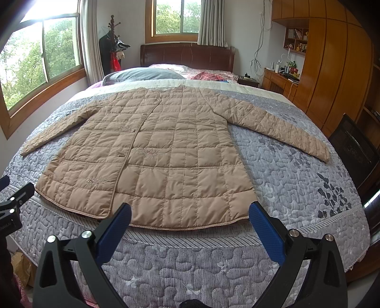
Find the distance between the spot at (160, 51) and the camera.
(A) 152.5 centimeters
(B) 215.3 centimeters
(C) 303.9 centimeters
B
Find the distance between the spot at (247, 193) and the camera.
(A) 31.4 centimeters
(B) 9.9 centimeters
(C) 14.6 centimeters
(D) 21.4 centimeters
D
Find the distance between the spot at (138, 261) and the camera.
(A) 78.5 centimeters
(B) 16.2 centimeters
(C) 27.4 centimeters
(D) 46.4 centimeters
B
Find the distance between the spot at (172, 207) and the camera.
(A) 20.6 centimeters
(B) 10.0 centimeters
A
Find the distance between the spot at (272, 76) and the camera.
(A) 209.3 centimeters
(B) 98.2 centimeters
A
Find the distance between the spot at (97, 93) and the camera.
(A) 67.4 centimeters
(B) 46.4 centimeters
A
